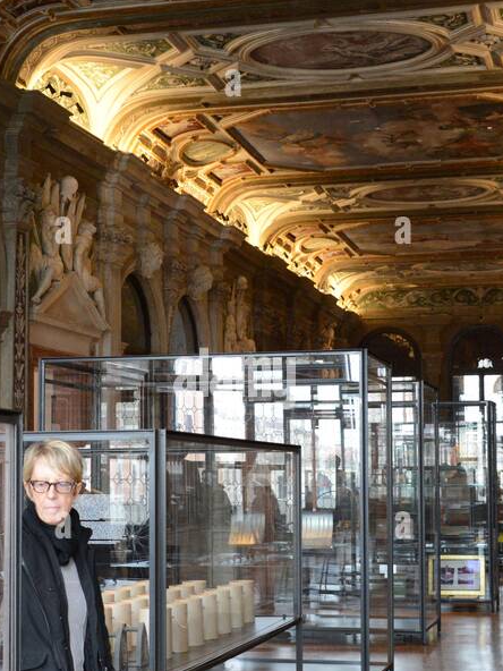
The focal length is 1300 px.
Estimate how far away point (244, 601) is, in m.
6.789
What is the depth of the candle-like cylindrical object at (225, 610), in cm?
640.6
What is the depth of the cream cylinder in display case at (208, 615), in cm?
620.3
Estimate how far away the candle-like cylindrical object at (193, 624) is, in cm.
596.1
